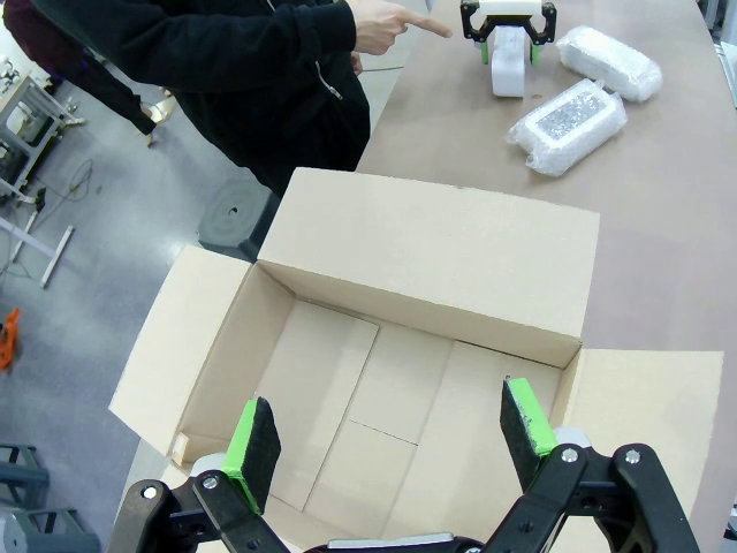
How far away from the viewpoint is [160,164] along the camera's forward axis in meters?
2.354

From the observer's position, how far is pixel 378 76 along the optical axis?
6.699ft

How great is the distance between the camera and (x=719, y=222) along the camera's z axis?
402 millimetres

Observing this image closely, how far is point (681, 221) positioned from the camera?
422 millimetres

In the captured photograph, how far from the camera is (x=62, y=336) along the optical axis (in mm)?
2066

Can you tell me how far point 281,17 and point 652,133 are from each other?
0.543m

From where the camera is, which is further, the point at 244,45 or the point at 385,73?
the point at 385,73

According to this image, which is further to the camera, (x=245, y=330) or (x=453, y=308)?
(x=245, y=330)

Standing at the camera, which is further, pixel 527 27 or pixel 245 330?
pixel 527 27

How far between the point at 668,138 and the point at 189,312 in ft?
2.258

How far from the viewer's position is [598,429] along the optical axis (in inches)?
10.88

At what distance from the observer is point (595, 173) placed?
48.5cm

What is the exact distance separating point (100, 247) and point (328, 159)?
7.001 feet

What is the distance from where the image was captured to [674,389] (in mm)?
241

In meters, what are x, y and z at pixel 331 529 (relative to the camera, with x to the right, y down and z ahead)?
(-0.040, 0.272, 0.399)

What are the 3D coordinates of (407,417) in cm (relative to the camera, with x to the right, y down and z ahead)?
(4.3, 15.0, 44.0)

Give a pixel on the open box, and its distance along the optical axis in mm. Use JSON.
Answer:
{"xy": [426, 247], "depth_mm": 392}

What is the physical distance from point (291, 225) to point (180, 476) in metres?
0.302
